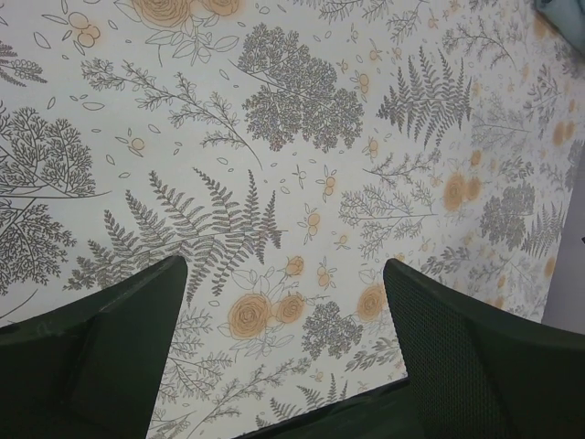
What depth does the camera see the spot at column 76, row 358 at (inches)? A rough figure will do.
3
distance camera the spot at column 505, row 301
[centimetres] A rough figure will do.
57
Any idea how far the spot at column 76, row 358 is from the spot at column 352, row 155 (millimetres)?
288
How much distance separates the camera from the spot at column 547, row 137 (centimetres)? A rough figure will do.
54
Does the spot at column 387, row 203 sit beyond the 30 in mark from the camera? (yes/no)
no
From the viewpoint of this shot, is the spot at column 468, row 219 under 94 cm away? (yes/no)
yes
